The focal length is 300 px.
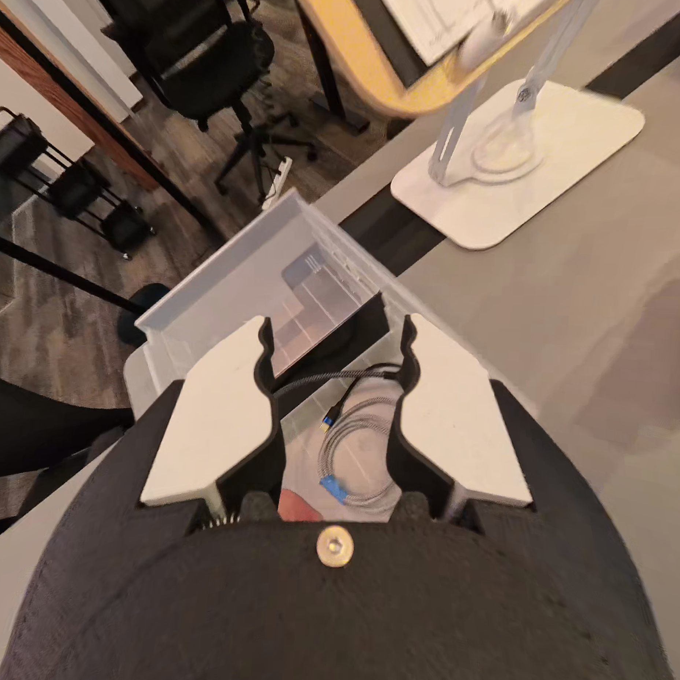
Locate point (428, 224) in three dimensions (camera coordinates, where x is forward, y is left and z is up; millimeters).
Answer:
(351, -103, 136)

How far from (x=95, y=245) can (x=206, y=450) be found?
9.255 feet

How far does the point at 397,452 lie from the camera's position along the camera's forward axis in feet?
0.234

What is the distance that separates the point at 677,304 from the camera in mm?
245

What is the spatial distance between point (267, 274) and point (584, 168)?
0.353 m

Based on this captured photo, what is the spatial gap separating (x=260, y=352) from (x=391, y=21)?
0.704ft

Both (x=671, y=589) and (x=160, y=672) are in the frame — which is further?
(x=671, y=589)

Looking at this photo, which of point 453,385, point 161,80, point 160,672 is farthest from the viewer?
point 161,80

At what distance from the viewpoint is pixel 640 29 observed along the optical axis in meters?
0.355

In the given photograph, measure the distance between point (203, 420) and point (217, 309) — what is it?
0.949 ft

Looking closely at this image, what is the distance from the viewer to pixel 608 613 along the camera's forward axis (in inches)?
1.78

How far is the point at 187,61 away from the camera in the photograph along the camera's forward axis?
5.069 feet

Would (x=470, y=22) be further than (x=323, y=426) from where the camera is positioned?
No

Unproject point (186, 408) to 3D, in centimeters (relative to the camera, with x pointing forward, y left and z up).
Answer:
(7.9, 4.2, -1.9)

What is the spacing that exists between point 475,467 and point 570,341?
0.850 ft

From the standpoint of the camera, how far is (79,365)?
5.632 ft

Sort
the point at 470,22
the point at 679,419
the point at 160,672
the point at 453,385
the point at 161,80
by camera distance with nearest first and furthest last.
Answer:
1. the point at 160,672
2. the point at 453,385
3. the point at 470,22
4. the point at 679,419
5. the point at 161,80

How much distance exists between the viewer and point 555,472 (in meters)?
0.064

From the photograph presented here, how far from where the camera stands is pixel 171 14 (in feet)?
4.266

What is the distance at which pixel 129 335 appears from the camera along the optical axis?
155.1cm

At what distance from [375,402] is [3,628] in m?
0.717

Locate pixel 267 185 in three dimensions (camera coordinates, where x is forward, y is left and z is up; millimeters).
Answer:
(1743, 436, 909)

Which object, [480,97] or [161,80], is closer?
[480,97]
